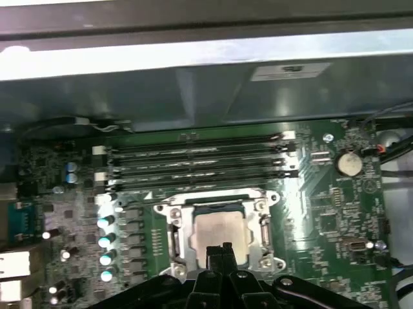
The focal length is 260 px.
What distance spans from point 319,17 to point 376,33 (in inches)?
0.64

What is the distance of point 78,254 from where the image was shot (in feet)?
0.675

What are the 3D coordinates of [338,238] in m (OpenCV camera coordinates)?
(0.112, 0.069, 0.214)

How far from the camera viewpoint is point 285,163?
203mm

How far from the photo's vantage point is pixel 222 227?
0.202 meters

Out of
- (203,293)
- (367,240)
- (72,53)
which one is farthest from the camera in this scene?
(367,240)

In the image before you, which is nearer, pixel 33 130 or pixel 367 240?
pixel 33 130

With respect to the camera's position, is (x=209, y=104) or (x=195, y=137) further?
(x=195, y=137)

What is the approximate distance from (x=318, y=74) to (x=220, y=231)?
0.136 m

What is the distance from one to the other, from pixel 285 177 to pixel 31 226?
20.9 centimetres

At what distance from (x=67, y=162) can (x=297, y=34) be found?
20.2cm

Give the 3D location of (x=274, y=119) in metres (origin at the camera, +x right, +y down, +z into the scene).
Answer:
(0.057, -0.031, 0.210)

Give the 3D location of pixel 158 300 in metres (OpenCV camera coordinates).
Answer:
(-0.018, 0.057, 0.100)

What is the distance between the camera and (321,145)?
217 mm

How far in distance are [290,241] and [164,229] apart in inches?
4.10

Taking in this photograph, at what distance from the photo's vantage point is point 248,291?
97 millimetres

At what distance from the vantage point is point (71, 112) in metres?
0.151

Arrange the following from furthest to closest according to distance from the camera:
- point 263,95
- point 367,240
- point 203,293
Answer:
point 367,240, point 263,95, point 203,293

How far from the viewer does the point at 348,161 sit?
21.1cm

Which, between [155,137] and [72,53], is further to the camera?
[155,137]

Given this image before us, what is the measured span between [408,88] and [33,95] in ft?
0.665

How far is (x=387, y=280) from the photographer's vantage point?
0.699 feet

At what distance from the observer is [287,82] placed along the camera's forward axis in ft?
0.396
